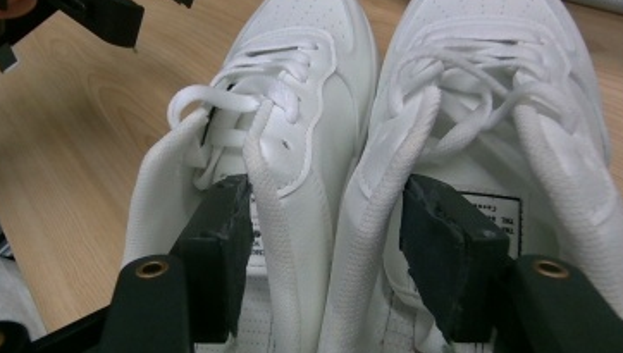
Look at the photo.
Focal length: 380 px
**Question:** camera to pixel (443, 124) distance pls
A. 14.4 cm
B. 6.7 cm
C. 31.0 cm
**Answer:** A.

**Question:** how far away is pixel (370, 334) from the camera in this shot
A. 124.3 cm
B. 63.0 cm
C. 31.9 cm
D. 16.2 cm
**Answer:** D.

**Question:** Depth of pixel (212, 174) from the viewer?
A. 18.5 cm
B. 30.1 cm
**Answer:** A.

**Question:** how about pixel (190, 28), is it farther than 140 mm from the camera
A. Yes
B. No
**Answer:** A.

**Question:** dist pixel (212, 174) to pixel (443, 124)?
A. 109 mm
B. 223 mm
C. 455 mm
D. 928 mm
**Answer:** A.

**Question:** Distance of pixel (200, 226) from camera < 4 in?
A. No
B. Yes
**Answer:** B.

